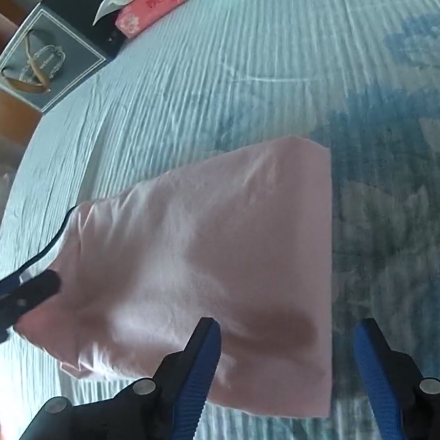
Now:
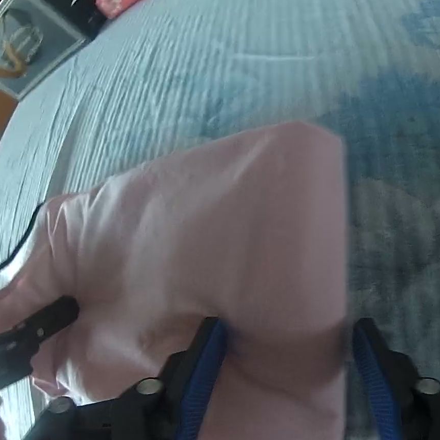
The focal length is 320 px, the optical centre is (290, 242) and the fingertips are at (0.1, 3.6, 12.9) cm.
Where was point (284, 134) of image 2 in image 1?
[282, 147]
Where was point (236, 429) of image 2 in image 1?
[239, 390]
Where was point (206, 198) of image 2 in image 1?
[218, 197]
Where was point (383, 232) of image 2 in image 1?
[363, 224]
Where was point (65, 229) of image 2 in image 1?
[94, 229]
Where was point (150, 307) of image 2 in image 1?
[169, 295]
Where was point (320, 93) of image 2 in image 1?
[314, 110]
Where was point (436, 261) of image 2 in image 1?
[407, 247]
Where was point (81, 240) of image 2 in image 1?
[109, 237]
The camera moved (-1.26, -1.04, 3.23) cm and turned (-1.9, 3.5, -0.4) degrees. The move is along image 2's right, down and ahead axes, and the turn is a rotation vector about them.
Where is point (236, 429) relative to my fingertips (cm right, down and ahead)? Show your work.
Match in image 1: (239, 390)
Lens distortion: too large to triangulate
Depth by eye ≈ 11.9 cm
Right of the camera ≈ -2.3 cm
Down from the camera ≈ 8.0 cm
From the fingertips = (right, down, depth) - fingertips = (-2.3, 8.0, 11.9) - (0.1, 3.6, 12.9) = (-2.4, 4.4, -1.0) cm
Between the fingers? no
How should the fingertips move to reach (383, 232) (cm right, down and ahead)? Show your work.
Match in image 1: (363, 224)
Lens distortion: small
Without the rotation = (363, 224) rotated by (1.9, -3.5, 0.4) degrees = (343, 214)
Shift in x = 343 - 383 = -40 px
Pixels from centre = 343 - 290 = 53 px
Depth = (focal length * move right - pixels from centre * move ahead) / shift = (320 * (-1.26) - 53 * 3.23) / (-40) = (-403.2 - 171.19) / (-40) = -574.39 / (-40) = 14.4 cm
Right of the camera ≈ 4.3 cm
Down from the camera ≈ -0.4 cm
From the fingertips = (right, down, depth) - fingertips = (4.3, -0.4, 14.4) - (0.1, 3.6, 12.9) = (4.2, -4.0, 1.5) cm
Between the fingers? no
